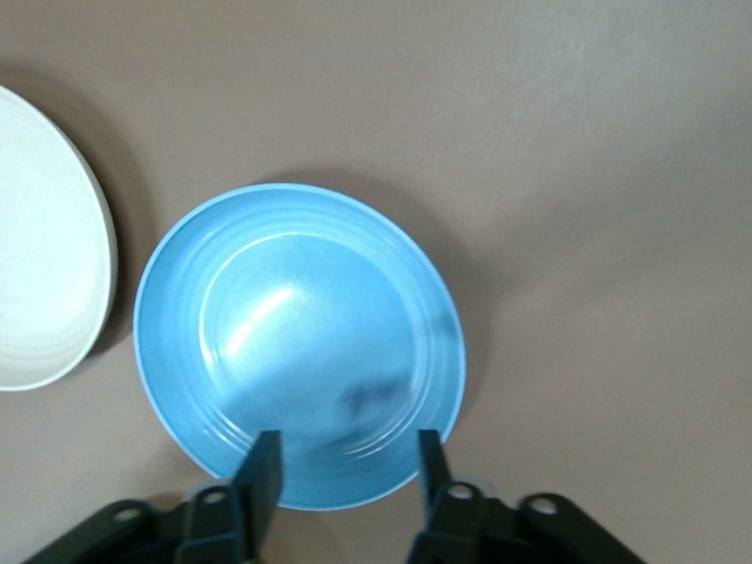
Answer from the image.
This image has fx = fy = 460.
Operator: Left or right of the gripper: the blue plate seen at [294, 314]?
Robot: left
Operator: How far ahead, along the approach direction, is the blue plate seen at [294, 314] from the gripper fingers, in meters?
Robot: 0.117
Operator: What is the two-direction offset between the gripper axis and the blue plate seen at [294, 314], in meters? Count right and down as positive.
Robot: [-0.039, -0.028]
